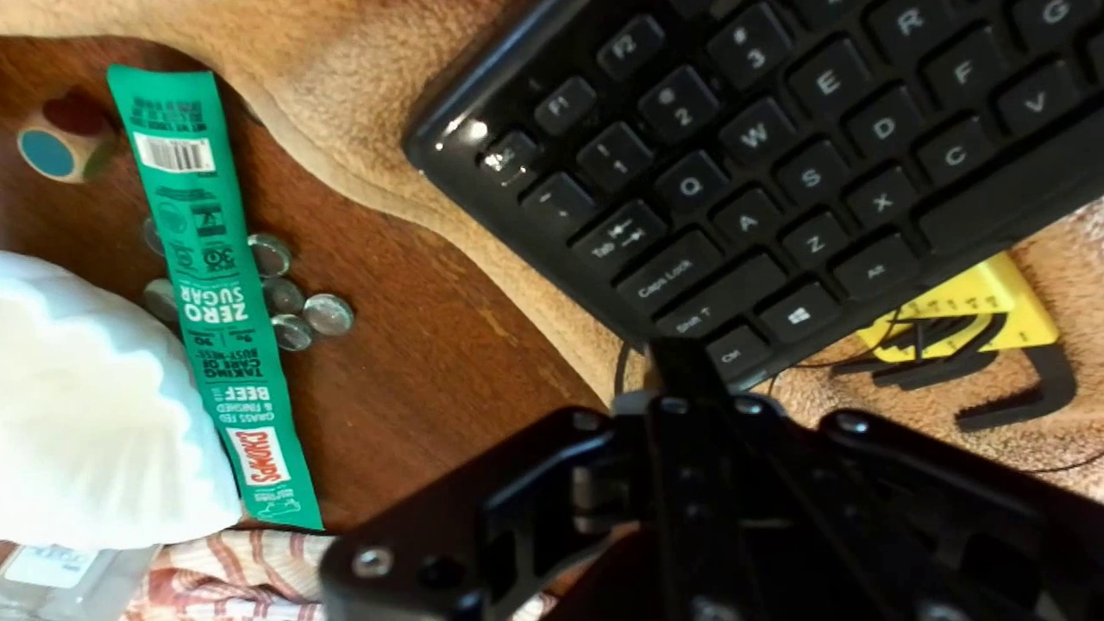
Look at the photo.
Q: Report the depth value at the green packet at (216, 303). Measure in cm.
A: Approximately 23.2 cm.
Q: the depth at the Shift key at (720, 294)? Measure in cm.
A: Approximately 18.2 cm.
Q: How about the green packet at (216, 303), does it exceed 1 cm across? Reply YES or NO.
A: YES.
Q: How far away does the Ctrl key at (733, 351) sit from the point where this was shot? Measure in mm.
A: Approximately 197 mm.
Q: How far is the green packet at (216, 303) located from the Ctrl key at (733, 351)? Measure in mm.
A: Approximately 184 mm.
